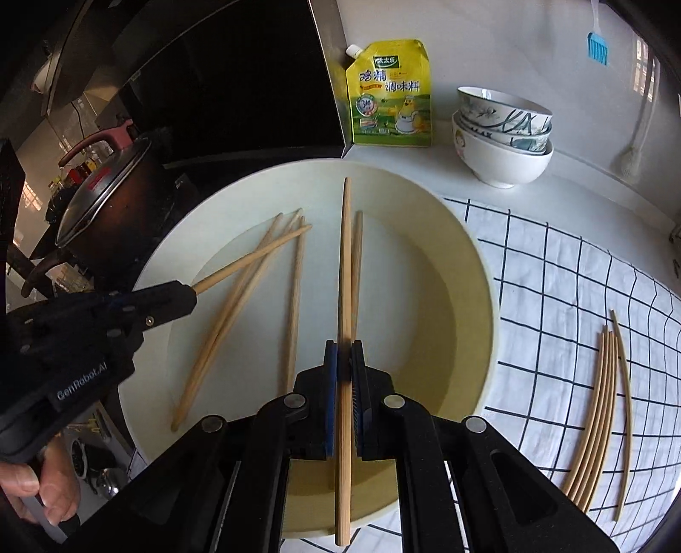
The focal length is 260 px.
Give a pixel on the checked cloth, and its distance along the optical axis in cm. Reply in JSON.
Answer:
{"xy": [553, 298], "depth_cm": 19.3}

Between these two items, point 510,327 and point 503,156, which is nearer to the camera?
point 510,327

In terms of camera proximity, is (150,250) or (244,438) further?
(150,250)

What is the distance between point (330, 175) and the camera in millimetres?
227

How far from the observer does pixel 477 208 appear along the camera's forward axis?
0.797ft

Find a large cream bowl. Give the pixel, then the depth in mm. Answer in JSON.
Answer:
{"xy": [476, 272], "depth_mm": 145}

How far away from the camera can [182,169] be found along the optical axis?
49.4 cm

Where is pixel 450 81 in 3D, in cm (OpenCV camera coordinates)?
(15.4, -29.5, 25.8)

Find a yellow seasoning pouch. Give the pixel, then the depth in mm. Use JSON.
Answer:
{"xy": [389, 93], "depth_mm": 299}

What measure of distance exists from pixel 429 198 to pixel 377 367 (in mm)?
129

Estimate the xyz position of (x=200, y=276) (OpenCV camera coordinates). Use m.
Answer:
(-0.153, -0.015, 0.253)

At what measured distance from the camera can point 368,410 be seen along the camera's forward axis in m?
0.077

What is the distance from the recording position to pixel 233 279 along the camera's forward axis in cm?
24.0

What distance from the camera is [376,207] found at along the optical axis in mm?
232

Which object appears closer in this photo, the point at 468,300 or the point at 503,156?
the point at 468,300

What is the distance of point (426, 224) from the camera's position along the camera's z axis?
0.644ft

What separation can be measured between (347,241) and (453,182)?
22.3cm

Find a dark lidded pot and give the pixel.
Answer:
(101, 191)

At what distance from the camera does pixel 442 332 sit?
0.180 metres

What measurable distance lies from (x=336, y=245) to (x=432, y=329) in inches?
4.44

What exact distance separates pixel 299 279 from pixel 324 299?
32 mm
